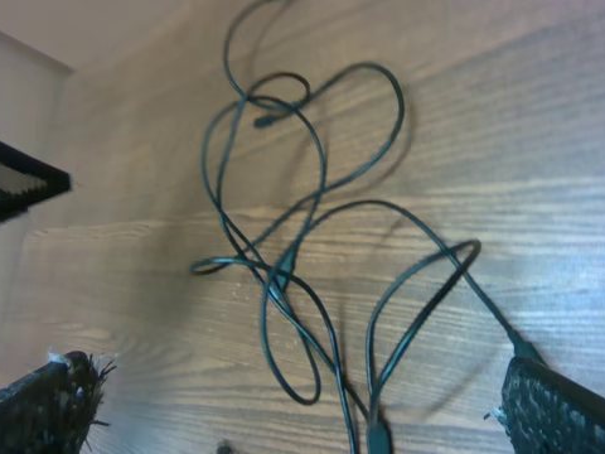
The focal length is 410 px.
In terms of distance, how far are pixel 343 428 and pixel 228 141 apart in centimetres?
34.2

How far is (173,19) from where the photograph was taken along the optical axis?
67.5 cm

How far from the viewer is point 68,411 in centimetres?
8.1

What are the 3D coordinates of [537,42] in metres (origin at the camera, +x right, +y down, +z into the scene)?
(0.173, -0.136, 0.297)

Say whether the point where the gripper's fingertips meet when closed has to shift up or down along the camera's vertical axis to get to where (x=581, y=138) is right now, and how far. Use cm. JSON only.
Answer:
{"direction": "up", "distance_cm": 9.3}

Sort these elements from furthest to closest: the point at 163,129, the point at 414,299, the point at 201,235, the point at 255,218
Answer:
the point at 163,129 → the point at 201,235 → the point at 255,218 → the point at 414,299

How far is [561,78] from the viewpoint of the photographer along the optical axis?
281mm

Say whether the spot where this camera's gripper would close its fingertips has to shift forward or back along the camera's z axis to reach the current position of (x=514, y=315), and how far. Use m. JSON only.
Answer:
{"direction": "forward", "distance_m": 0.172}

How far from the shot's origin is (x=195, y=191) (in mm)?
521

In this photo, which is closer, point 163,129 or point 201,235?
point 201,235

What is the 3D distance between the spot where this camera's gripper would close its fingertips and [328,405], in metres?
0.269

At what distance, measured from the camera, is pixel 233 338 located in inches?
16.60

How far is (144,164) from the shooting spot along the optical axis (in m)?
0.624

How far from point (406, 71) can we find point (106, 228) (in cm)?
51.8

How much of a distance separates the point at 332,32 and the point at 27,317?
0.750 meters

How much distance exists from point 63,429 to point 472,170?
0.296 meters

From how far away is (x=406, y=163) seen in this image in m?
0.342

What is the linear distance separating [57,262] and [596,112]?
0.809 metres

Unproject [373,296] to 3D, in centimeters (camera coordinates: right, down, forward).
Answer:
(5.8, 5.7, 33.4)

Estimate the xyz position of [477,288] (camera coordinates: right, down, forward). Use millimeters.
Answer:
(122, 43, 285)

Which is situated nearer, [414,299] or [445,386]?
[445,386]

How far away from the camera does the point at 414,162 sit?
13.30 inches

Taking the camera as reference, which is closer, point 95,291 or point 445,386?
point 445,386

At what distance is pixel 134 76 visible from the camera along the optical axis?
720mm

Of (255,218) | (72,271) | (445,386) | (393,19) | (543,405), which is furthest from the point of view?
(72,271)

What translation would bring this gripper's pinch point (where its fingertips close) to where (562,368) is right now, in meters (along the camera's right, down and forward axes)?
(0.156, 0.051, 0.149)

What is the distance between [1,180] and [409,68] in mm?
331
